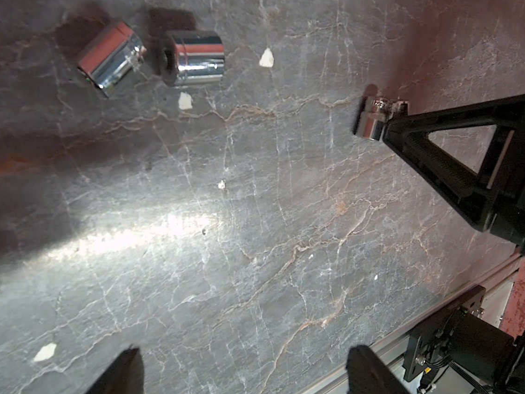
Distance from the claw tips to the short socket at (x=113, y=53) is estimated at 10.2 centimeters.
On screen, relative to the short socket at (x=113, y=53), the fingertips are lower.
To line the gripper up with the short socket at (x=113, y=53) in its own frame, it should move 4.4 centimeters left and 7.7 centimeters up.
